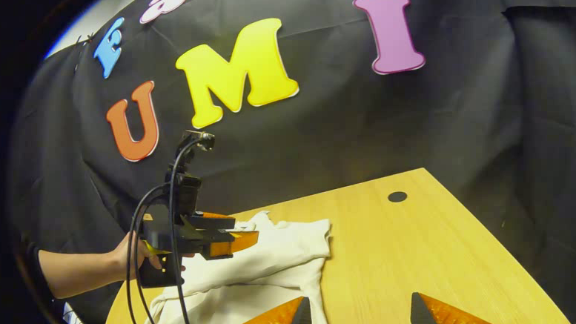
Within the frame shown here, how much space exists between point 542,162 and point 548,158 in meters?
0.030

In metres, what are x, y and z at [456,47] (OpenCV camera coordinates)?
(0.453, -0.421, 0.506)

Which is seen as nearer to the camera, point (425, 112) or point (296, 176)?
point (425, 112)

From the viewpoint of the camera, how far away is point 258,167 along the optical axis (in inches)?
29.88

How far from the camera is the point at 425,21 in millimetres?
502

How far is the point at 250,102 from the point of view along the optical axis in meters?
0.678

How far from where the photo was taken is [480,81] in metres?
0.513

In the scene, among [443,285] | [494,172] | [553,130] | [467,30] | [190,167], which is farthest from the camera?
[190,167]

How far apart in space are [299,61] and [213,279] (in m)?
0.666

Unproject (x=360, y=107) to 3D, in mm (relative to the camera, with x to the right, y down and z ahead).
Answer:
(197, -179, 641)

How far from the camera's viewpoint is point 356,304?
0.304m

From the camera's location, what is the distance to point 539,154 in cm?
39.3

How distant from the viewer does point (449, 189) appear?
0.643 m

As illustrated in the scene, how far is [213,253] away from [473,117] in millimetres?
773

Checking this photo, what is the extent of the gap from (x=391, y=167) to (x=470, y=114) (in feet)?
1.069

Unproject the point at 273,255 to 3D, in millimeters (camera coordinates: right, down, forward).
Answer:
(-42, 239, 512)

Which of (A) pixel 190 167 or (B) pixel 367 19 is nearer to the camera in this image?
(B) pixel 367 19

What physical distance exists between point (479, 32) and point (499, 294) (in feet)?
2.653

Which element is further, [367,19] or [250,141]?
[250,141]

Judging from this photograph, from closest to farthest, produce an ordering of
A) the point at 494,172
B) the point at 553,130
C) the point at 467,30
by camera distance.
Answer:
the point at 553,130, the point at 467,30, the point at 494,172

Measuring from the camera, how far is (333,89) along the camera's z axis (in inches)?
24.80

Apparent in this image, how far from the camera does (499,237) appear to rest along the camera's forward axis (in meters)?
0.581

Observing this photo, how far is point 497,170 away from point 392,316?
648mm
